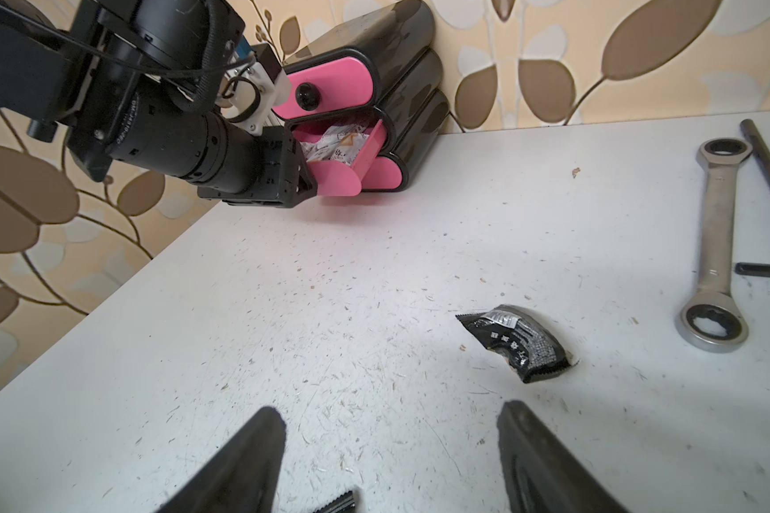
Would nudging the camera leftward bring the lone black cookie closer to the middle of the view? no
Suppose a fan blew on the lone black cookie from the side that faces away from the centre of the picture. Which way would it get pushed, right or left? left
